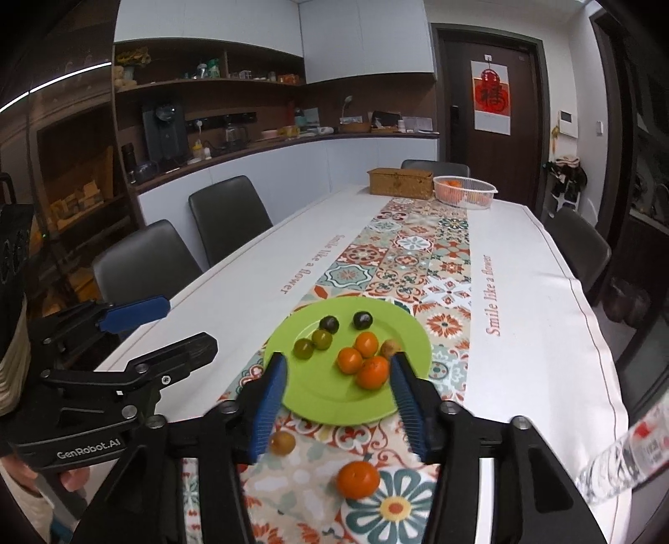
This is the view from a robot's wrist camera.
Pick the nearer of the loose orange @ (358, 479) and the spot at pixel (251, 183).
loose orange @ (358, 479)
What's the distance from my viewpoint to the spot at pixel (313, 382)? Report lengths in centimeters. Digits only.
30.6
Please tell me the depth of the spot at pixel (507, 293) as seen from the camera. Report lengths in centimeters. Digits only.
41.9
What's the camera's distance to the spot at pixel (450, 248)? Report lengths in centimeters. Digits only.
57.8
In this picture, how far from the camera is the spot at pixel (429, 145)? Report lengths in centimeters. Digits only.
159.8
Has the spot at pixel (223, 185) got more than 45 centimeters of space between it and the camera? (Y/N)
Y
